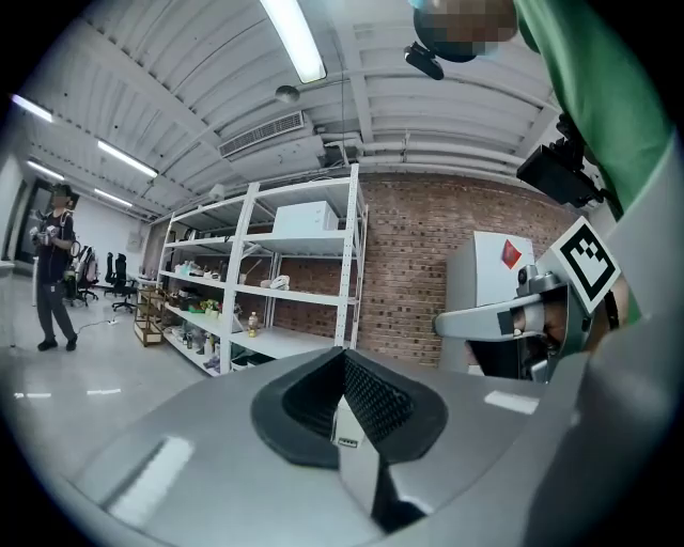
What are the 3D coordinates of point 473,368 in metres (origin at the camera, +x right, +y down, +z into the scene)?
(0.801, 0.585, 0.718)

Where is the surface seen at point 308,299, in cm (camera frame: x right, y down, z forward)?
(-20.2, 17.8, 98.1)

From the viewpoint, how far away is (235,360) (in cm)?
111.1

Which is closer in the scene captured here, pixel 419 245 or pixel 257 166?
pixel 419 245

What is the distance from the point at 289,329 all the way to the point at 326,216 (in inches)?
49.17

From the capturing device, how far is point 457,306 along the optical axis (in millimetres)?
1053

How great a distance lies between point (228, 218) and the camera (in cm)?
183.9

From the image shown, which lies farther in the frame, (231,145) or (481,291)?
(231,145)

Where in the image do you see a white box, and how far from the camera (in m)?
[306, 219], 1.130 m

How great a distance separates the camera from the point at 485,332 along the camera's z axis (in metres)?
0.11

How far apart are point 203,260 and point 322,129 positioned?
8.770 feet

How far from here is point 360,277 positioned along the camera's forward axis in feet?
4.87

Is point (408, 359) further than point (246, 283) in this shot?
No

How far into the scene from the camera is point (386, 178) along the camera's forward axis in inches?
67.34

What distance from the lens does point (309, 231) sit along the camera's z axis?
3.618 ft

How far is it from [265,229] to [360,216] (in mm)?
1257

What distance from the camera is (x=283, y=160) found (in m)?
1.69

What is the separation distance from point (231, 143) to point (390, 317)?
105.35 inches
